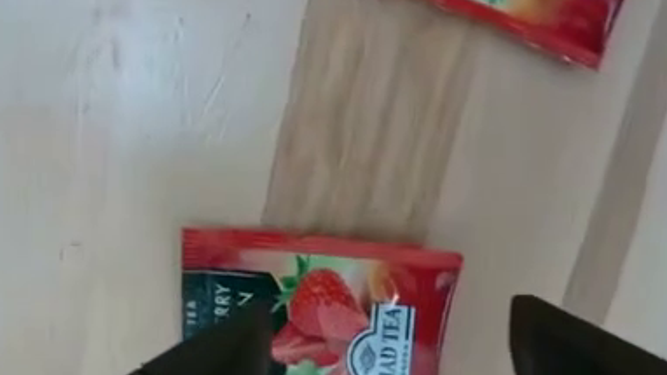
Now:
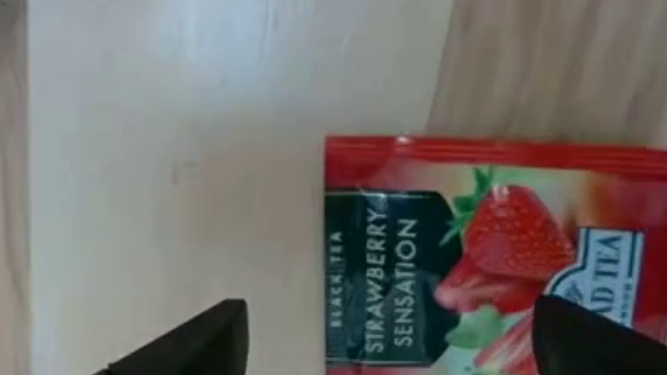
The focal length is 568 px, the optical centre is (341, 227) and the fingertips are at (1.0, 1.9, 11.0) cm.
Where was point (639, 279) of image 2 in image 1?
[414, 342]
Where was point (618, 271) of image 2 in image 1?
[399, 335]
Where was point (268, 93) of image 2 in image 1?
[139, 192]
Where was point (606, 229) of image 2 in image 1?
[390, 304]
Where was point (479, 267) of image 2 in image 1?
[300, 331]
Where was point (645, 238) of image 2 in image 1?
[417, 311]
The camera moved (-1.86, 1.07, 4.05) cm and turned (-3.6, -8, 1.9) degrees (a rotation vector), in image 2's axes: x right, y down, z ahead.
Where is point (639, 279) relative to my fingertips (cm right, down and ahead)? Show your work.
Same point in image 1: (414, 342)
Lens distortion: small
Without the rotation = (414, 342) rotated by (3.6, 8, -1.9) degrees = (499, 304)
Disparity in x = 499 - 639 = -140 px
Pixels from centre = 499 - 341 = 158 px
Depth = (focal length * move right - pixels from centre * move ahead) / disparity = (568 * (-1.86) - 158 * 4.05) / (-140) = (-1056.48 - 639.9) / (-140) = -1696.38 / (-140) = 12.1 cm
Right of the camera = (x - centre x) * depth / focal length = (639 - 341) * 12.1 / 568 = 6.3 cm
Down from the camera = (y - centre y) * depth / focal length = (279 - 227) * 12.1 / 568 = 1.1 cm
From the fingertips = (right, down, depth) - fingertips = (6.3, 1.1, 12.1) - (1.0, 1.9, 11.0) = (5.3, -0.8, 1.1) cm
Would closing now pinch that exact spot? no
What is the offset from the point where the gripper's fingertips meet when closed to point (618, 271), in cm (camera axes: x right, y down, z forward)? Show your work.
Same point in image 1: (399, 335)
Lens distortion: small
Without the rotation = (399, 335) rotated by (3.6, 8, -1.9) degrees = (483, 297)
Disparity in x = 483 - 618 = -135 px
Pixels from centre = 483 - 341 = 142 px
Depth = (focal length * move right - pixels from centre * move ahead) / disparity = (568 * (-1.86) - 142 * 4.05) / (-135) = (-1056.48 - 575.1) / (-135) = -1631.58 / (-135) = 12.1 cm
Right of the camera = (x - centre x) * depth / focal length = (618 - 341) * 12.1 / 568 = 5.9 cm
Down from the camera = (y - centre y) * depth / focal length = (271 - 227) * 12.1 / 568 = 0.9 cm
From the fingertips = (right, down, depth) - fingertips = (5.9, 0.9, 12.1) - (1.0, 1.9, 11.0) = (4.9, -1.0, 1.1) cm
Would closing now pinch that exact spot? maybe
